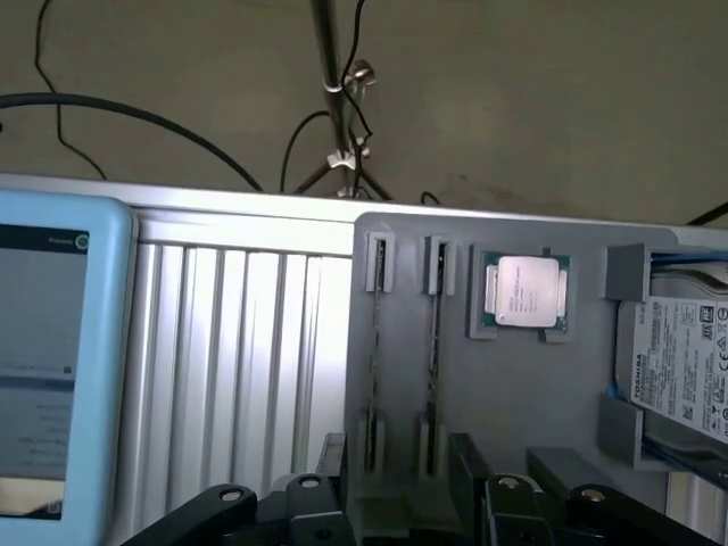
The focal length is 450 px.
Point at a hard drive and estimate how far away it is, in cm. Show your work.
Position in the image: (671, 358)
Edges: (671, 263), (671, 461)
Apparent size = 461 − 263 = 198 px
Physical size ≈ 10.3 cm
Distance from the camera = focal length × physical size ÷ apparent size = 450 × 10.3 ÷ 198 = 23.4 cm
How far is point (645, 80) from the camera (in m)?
1.162
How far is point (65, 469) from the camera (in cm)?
25.2
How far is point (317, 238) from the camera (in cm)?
28.8
